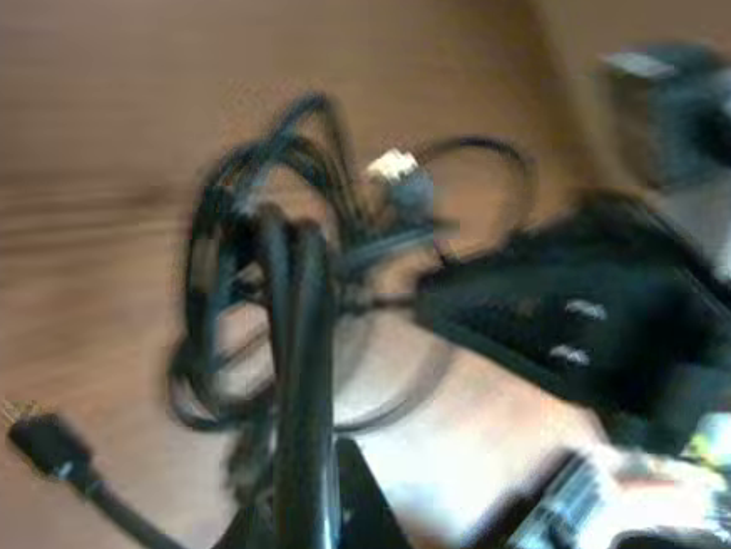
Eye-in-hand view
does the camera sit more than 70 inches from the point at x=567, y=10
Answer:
no
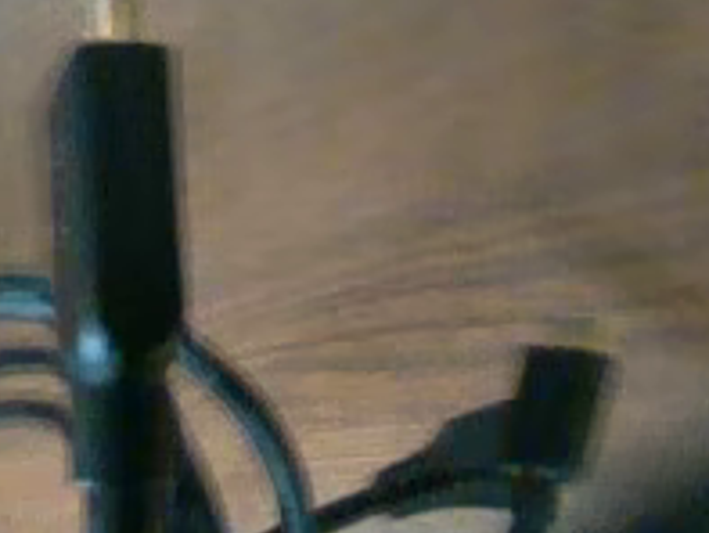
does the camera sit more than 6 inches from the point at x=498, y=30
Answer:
yes
